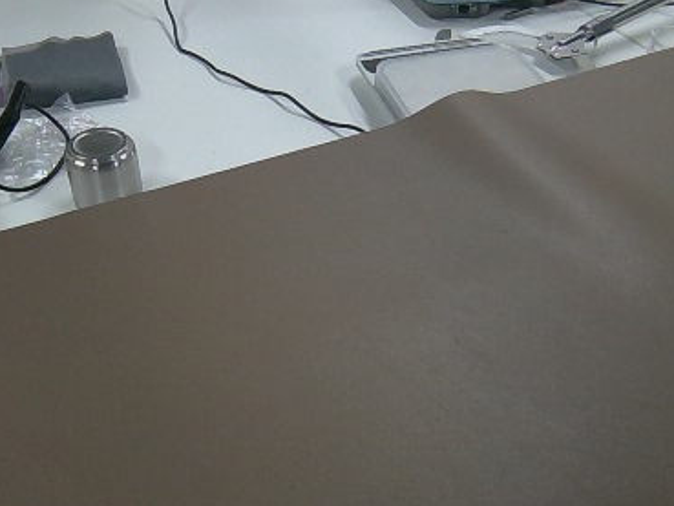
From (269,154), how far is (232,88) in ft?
0.394

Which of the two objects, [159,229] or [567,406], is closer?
[567,406]

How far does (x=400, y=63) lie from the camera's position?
81.8 centimetres

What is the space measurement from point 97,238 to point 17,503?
18.4cm

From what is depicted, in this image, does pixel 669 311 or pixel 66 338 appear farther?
pixel 669 311

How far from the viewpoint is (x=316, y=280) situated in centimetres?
48.0

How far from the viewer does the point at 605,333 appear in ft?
1.487

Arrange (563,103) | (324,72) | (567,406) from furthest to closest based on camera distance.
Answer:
(324,72) → (563,103) → (567,406)

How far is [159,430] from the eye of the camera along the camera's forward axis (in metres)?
0.395

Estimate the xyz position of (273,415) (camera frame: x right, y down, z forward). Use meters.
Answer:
(-0.031, 0.078, 0.404)

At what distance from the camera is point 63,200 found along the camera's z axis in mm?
697

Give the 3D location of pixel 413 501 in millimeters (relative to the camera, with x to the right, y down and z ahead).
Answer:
(34, 110, 370)

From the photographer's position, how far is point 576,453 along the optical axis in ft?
1.289

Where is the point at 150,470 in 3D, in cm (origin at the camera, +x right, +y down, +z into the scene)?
(-8.5, 9.9, 37.8)

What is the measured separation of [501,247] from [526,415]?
0.413 ft

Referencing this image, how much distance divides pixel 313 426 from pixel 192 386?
6.5 cm

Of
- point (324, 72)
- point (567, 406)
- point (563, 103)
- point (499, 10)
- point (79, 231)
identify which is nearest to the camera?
point (567, 406)

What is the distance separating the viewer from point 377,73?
0.805m

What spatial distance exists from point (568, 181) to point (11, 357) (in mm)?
355

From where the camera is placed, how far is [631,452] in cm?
39.5

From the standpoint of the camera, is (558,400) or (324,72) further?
(324,72)

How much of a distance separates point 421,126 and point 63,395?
31.2 centimetres

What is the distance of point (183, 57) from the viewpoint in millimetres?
895
